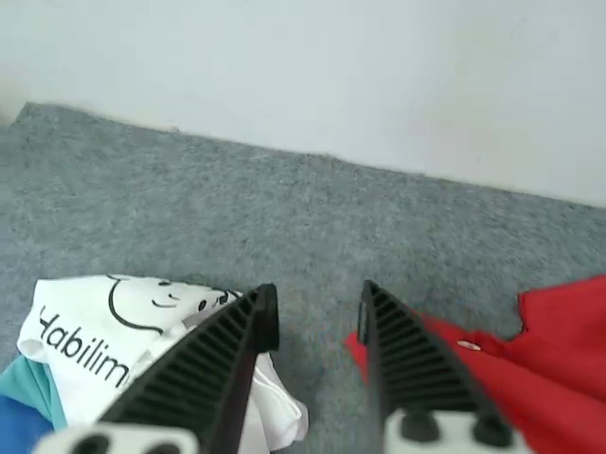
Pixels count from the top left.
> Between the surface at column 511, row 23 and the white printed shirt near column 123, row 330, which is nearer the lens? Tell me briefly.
Should be the white printed shirt near column 123, row 330.
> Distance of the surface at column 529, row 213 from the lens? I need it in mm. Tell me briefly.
About 448 mm from the camera.
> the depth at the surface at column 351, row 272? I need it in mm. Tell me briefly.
Close to 407 mm.
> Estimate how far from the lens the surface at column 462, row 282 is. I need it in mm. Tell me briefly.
405 mm, roughly.
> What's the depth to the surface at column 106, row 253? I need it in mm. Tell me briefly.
416 mm.
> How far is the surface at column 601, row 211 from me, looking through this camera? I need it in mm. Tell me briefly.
It's roughly 451 mm from the lens.
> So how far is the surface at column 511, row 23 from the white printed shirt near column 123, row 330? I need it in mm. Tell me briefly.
Best guess: 354 mm.
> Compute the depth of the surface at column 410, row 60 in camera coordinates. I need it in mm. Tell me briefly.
The depth is 367 mm.
